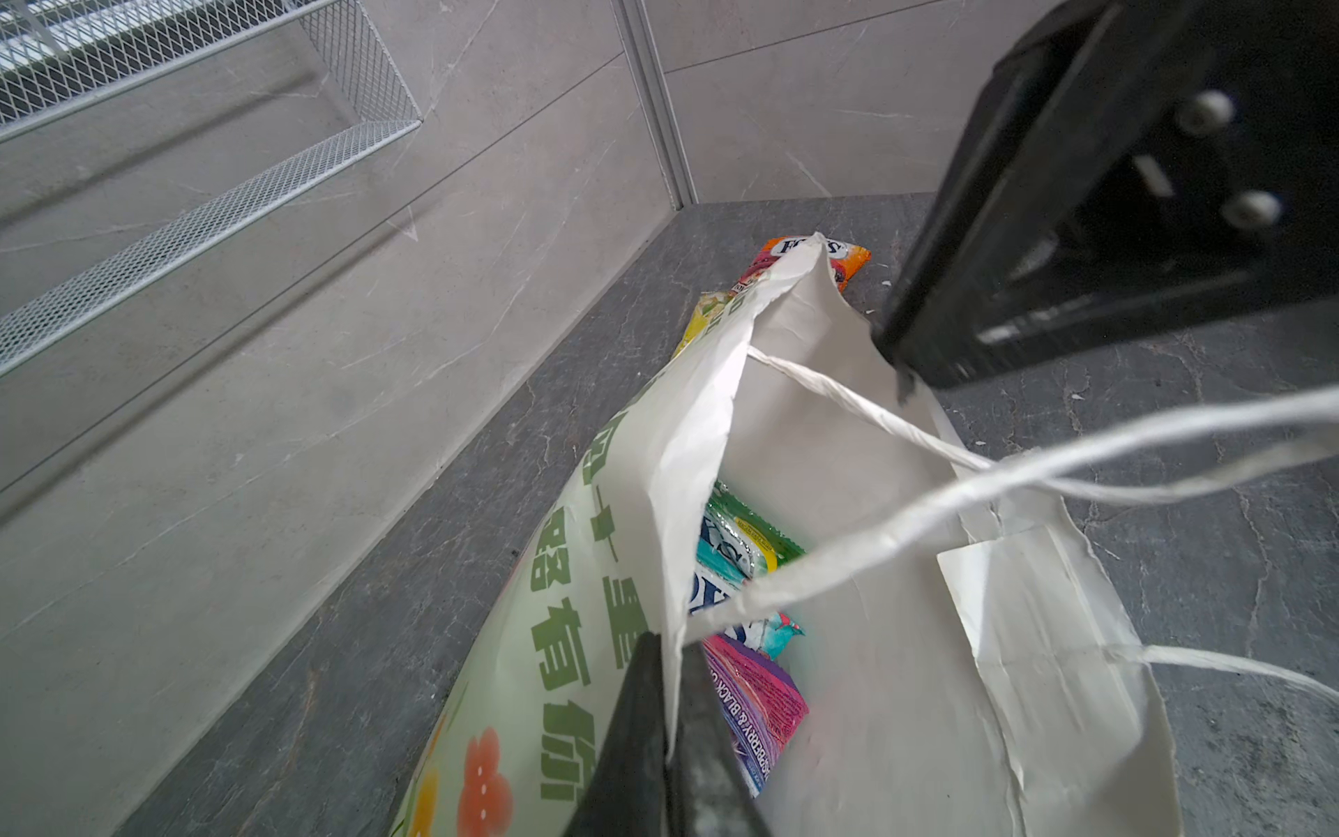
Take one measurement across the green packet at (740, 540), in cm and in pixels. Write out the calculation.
Real size ~ 3.0 cm
Edges: (725, 560), (760, 517)
Apparent size = sqrt((760 - 725)**2 + (560 - 517)**2) = 55 px
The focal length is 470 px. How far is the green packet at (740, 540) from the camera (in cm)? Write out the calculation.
Distance from the camera = focal length * real size / apparent size = 470 * 3.0 / 55 = 25.6 cm
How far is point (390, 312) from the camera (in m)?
0.51
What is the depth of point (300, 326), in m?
0.45
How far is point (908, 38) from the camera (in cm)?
56.0
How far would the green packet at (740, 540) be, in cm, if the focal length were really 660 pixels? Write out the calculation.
Distance from the camera = focal length * real size / apparent size = 660 * 3.0 / 55 = 36.0 cm
